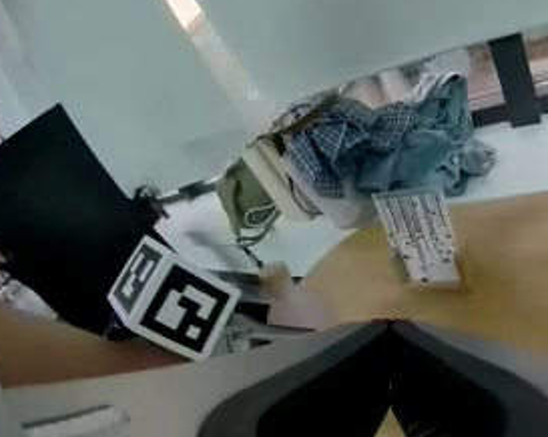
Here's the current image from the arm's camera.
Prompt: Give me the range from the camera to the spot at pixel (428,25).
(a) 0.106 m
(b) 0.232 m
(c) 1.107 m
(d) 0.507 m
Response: (d)

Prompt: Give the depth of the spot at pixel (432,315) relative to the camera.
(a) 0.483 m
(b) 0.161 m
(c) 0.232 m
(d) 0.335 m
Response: (d)

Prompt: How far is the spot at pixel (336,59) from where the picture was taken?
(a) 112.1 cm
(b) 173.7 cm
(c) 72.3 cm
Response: (c)

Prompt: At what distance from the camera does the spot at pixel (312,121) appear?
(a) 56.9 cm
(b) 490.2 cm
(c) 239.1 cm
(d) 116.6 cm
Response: (a)

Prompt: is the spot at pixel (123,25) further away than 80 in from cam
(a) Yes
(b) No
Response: (b)

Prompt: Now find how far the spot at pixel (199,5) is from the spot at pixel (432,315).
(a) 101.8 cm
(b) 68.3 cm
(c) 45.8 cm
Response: (a)

